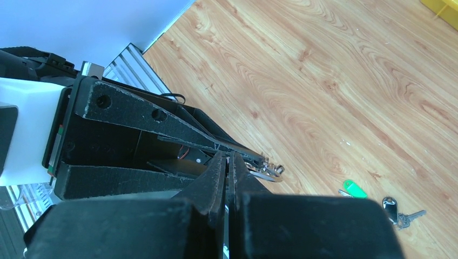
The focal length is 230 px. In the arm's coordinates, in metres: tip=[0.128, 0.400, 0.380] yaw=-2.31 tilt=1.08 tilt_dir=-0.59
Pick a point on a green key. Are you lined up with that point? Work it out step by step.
Green key: at (354, 189)
Going straight down, the gripper lands at: (273, 166)
Offset right in the image ≈ 0.151 m
Offset up in the image ≈ -0.045 m
Image right, in the arm's axes = (cos(yaw), sin(yaw)) = (cos(-2.31), sin(-2.31)) = (-0.674, -0.739)
Image up, in the arm's axes = (-sin(yaw), cos(yaw)) = (0.739, -0.674)
Move = offset right × image right + offset up × image up = 0.151 × (-0.674, -0.739) + (-0.045) × (0.739, -0.674) = (-0.135, -0.081) m
New position = tip + move = (0.128, 0.400) + (-0.135, -0.081) = (-0.007, 0.319) m
Distance to move = √((-0.135)² + (-0.081)²) = 0.157 m
Lined up (within 0.02 m)? 0.157 ≥ 0.02, so no
